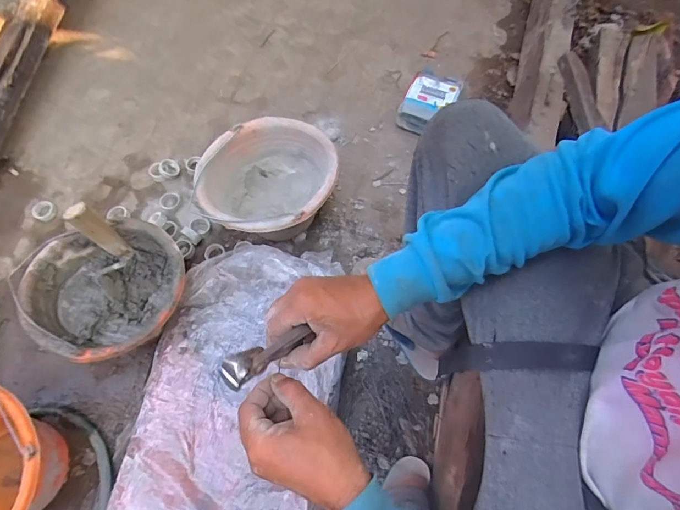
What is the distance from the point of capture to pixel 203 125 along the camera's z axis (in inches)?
40.07

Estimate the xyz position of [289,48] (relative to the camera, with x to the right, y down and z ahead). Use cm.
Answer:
(-13.5, -57.1, 112.4)

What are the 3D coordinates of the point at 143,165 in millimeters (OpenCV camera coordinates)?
(-461, -213, 983)

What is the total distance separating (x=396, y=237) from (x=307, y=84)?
0.502 metres

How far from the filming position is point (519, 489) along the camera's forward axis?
1.154ft

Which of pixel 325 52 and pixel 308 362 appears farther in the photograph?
pixel 325 52

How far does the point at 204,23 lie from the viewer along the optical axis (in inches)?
46.99

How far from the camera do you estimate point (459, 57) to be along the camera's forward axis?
1058 millimetres

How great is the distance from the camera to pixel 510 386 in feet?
1.271

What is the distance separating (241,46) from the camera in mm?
1130

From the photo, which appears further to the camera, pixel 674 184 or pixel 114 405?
pixel 114 405

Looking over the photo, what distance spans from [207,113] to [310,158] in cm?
36.1

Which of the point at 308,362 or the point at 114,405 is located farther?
the point at 114,405

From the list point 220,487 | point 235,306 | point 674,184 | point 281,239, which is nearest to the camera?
point 674,184

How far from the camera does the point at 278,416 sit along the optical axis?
0.378 metres

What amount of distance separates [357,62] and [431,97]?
256mm

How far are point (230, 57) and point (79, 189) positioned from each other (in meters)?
0.515

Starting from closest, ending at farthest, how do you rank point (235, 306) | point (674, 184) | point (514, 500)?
point (674, 184), point (514, 500), point (235, 306)

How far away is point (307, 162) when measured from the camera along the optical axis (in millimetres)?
855

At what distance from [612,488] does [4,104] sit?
130.5 centimetres

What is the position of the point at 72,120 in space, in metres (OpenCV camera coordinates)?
(-0.653, -0.332, 1.030)

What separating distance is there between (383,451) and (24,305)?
0.658 metres

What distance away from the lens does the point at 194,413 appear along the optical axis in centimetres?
70.1
